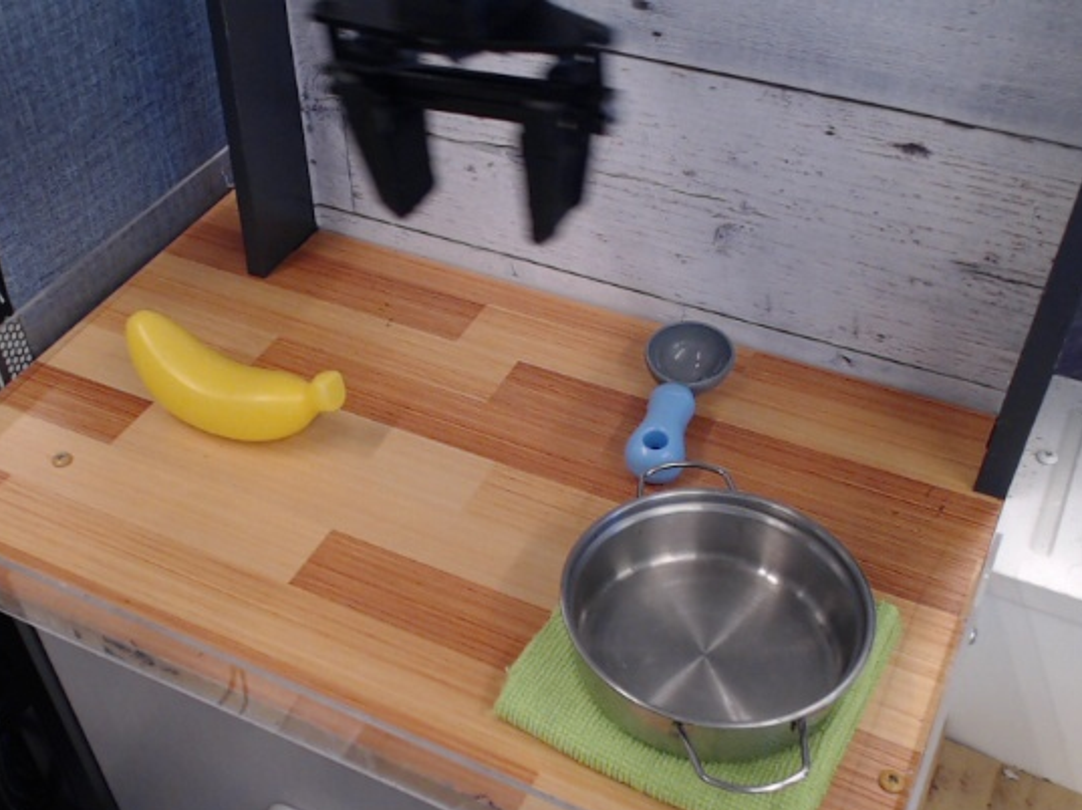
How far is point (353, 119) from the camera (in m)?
0.396
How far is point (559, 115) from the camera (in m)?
0.358
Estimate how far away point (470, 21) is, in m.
0.352
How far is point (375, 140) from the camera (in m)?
0.397
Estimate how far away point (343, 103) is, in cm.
39.3
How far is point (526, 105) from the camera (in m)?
0.364
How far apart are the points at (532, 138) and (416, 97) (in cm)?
4.7
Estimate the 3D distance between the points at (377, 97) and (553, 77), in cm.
6.2
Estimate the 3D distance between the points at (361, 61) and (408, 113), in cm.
2.7
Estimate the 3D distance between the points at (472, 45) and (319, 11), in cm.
5.9
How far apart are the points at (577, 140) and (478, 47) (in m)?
0.040
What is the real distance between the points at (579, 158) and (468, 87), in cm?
4.3
